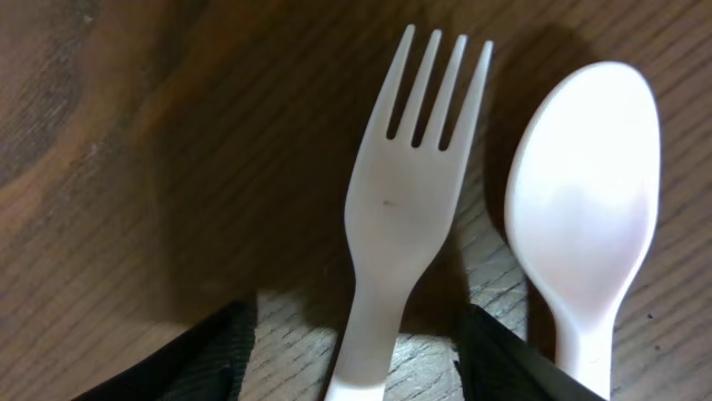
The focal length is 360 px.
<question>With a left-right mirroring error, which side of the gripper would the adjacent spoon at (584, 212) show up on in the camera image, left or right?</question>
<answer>left</answer>
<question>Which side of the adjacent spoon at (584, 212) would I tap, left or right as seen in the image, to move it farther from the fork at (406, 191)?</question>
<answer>left</answer>
